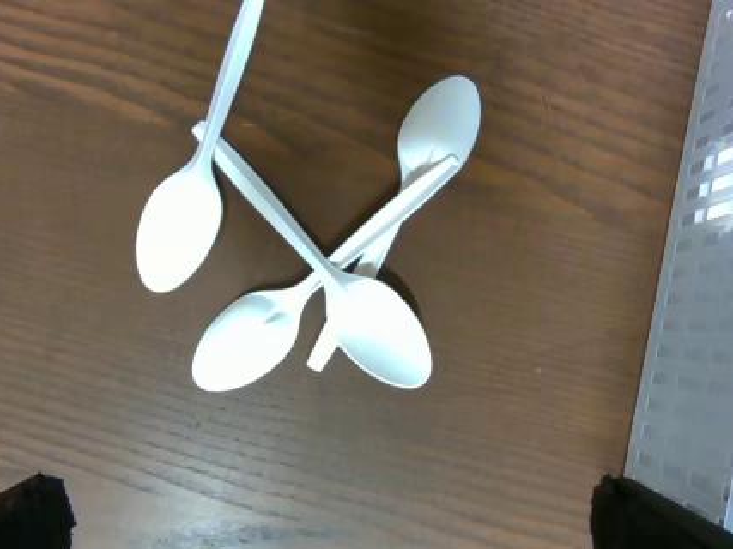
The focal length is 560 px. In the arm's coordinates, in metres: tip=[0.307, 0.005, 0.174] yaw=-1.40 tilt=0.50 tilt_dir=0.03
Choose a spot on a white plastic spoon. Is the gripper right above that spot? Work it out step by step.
White plastic spoon: at (246, 343)
Spot straight below the gripper: (292, 391)
Offset right in the picture ≈ -0.023 m
Offset up in the picture ≈ 0.024 m
Picture right, in the arm's axes = (cos(yaw), sin(yaw)) = (cos(-1.40), sin(-1.40)) = (0.170, -0.985)
Picture up, in the arm's axes = (-sin(yaw), cos(yaw)) = (0.985, 0.170)
Move = offset right · picture right + offset up · picture up = -0.023 · (0.170, -0.985) + 0.024 · (0.985, 0.170) = (0.020, 0.027) m
New position = tip + move = (0.307, 0.005) + (0.020, 0.027) = (0.327, 0.032) m
Length of the move = √(0.020² + 0.027²) = 0.034 m
Lined up (within 0.02 m)? 0.034 ≥ 0.02, so no
